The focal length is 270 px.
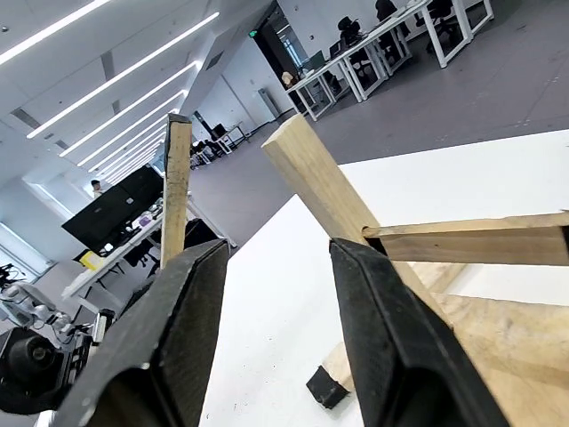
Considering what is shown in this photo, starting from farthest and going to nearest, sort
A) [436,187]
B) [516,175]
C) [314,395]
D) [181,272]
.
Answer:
1. [436,187]
2. [516,175]
3. [314,395]
4. [181,272]

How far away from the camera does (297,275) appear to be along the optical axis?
1.540 ft

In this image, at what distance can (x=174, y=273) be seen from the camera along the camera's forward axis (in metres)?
0.07

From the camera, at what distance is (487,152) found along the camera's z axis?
405 mm

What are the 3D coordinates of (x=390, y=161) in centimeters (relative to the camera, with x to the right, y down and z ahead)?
(22.8, -14.4, 56.7)

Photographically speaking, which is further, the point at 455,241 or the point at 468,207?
the point at 468,207

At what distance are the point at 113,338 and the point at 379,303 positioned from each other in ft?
0.19

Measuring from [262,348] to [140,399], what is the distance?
1.188 feet

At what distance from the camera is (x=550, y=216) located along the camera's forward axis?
0.401ft

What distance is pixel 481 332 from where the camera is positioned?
0.21 metres

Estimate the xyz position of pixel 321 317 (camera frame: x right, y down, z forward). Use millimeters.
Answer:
(53, 117, 362)

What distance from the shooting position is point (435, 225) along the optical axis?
163 millimetres

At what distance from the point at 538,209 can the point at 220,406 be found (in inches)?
17.50

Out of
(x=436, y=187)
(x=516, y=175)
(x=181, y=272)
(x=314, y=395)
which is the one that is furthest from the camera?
(x=436, y=187)

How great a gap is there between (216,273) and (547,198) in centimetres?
37.4

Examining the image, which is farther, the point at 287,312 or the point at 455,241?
the point at 287,312

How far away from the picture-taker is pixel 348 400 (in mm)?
260

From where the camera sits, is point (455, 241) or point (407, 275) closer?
point (455, 241)

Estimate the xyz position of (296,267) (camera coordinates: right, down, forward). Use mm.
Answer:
(26, 67, 487)

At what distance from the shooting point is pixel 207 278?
7.6 cm

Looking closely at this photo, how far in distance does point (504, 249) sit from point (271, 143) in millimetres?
144

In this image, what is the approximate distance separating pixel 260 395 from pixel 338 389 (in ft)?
0.39

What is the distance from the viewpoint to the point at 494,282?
260mm
